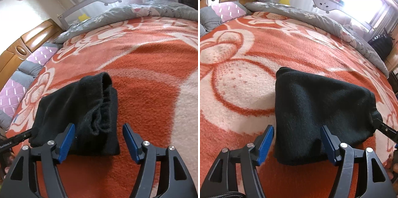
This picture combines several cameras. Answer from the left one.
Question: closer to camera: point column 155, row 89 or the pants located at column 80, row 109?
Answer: the pants located at column 80, row 109

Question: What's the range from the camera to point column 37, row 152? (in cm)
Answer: approx. 6.0 cm

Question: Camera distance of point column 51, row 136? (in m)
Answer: approx. 0.153 m

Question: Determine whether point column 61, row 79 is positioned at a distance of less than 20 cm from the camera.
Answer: no

